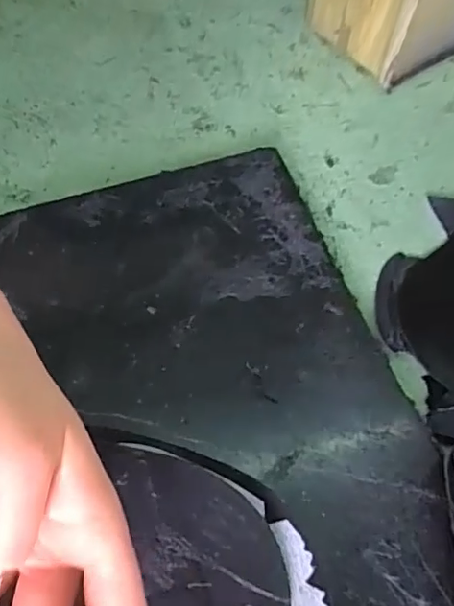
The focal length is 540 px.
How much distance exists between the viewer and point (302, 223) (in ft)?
1.361

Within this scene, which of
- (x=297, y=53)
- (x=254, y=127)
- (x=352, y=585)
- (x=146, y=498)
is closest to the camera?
(x=146, y=498)

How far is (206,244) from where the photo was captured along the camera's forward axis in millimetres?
402

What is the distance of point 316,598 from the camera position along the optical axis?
234 mm

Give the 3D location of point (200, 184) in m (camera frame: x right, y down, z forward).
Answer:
(-0.024, -0.090, 0.431)

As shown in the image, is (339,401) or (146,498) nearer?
(146,498)

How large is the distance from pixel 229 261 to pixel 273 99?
0.674 feet

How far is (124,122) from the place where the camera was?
495 mm

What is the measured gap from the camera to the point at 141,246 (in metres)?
0.396

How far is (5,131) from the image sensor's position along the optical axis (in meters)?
0.482

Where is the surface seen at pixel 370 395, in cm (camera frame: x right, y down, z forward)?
(8.6, 5.9, 35.2)

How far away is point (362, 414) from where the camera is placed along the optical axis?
0.344 meters

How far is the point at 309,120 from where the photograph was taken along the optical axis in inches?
20.39

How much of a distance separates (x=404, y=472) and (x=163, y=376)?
15.2 centimetres

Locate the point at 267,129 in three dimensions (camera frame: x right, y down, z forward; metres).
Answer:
(0.032, -0.152, 0.506)

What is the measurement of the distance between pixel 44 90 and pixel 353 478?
1.420 feet

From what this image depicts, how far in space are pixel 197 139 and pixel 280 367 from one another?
23.8 centimetres

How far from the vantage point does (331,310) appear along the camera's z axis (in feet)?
1.244

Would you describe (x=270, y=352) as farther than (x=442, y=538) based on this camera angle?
Yes

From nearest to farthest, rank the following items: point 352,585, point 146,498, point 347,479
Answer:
point 146,498
point 352,585
point 347,479

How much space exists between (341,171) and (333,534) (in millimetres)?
300

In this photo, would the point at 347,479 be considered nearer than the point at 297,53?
Yes

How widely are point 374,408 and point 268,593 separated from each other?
5.91 inches
